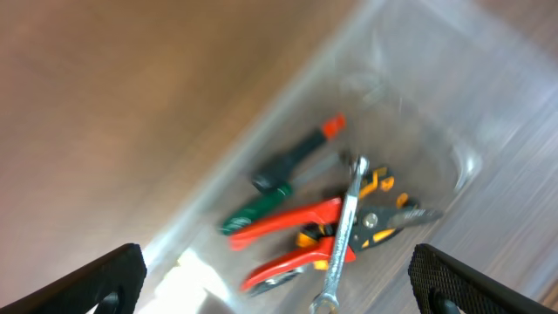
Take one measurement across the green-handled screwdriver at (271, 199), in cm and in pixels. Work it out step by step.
Physical span: about 12.7 cm
Endpoints: (221, 231), (340, 156)
Span in the image = sqrt((340 - 221)^2 + (231 - 156)^2) = 141 px
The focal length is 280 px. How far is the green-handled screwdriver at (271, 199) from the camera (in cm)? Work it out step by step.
Distance = focal length * physical span / span in the image = 280 * 12.7 / 141 = 25.2 cm
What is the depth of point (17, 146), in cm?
26.4
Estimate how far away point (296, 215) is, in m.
0.236
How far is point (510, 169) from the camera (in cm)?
25.7
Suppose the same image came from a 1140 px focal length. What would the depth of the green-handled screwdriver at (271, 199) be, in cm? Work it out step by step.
Distance = focal length * physical span / span in the image = 1140 * 12.7 / 141 = 102.7 cm
